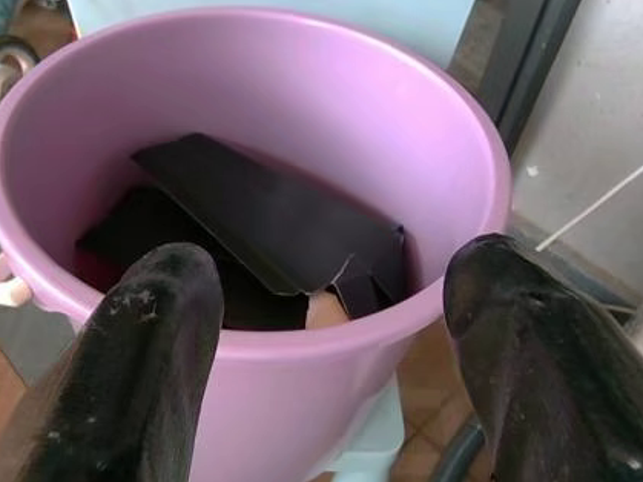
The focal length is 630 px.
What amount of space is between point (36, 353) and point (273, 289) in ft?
2.12

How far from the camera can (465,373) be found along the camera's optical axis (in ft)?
0.32

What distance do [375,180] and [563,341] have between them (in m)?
0.48

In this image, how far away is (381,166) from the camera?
0.53 meters

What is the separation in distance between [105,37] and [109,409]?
1.498 ft

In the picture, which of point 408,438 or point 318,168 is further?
point 408,438

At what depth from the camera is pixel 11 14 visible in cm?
123.8

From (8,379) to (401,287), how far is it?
66.5 cm

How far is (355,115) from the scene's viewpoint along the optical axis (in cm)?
52.9

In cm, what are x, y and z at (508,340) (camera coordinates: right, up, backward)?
(2.4, -1.2, -8.0)

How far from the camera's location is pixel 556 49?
3.012 feet

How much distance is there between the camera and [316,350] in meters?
0.30

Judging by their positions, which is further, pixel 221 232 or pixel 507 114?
pixel 507 114

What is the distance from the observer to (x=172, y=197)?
0.47 meters

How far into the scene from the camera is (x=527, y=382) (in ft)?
0.24

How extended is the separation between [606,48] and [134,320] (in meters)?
0.95

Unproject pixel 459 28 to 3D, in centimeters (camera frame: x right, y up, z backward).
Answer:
(12.8, 19.8, -58.5)

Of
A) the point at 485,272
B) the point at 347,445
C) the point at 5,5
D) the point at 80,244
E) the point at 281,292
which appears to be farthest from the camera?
the point at 5,5

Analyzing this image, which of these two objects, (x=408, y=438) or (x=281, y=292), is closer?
(x=281, y=292)

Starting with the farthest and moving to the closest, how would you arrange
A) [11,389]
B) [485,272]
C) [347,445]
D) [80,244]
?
[11,389] → [347,445] → [80,244] → [485,272]

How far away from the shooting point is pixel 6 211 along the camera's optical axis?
330mm

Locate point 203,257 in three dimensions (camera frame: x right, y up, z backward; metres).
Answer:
(-0.018, -0.002, -0.098)

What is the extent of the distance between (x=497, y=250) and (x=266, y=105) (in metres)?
0.47
